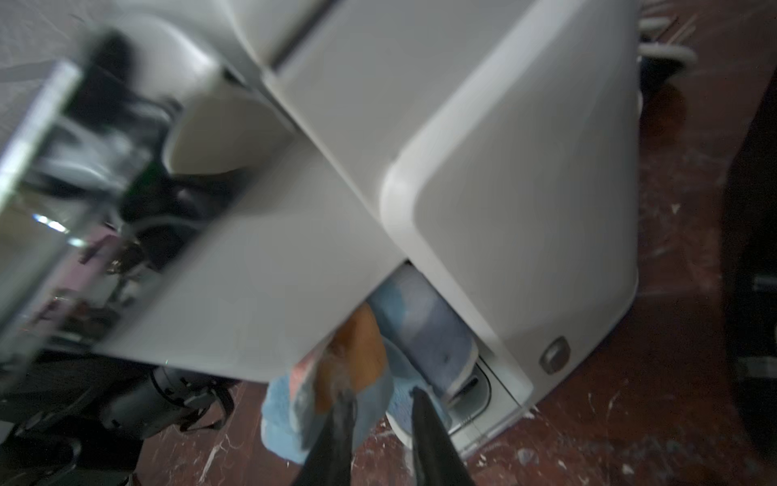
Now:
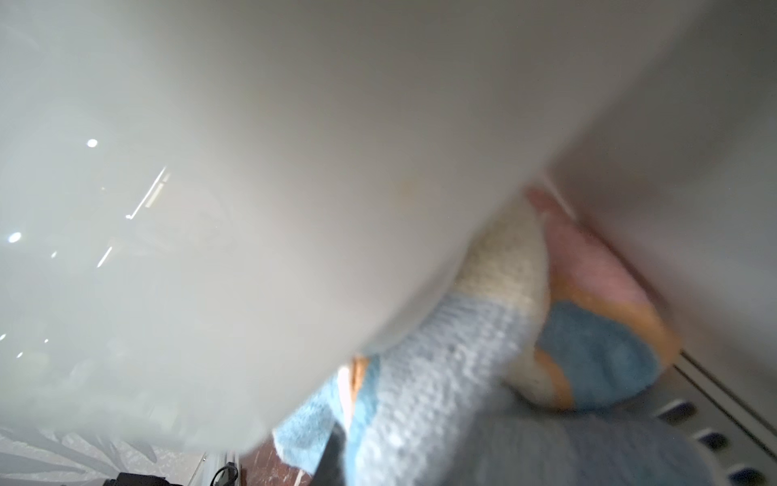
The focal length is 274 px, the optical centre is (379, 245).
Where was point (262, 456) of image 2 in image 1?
[161, 453]
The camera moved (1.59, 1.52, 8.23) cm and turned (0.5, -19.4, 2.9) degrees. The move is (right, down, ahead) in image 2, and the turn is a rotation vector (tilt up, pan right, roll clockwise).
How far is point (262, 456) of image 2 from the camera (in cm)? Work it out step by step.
In image 1: (161, 453)
Lens distortion: small, but non-square pixels can throw off triangulation
Depth by eye ≈ 39.7 cm
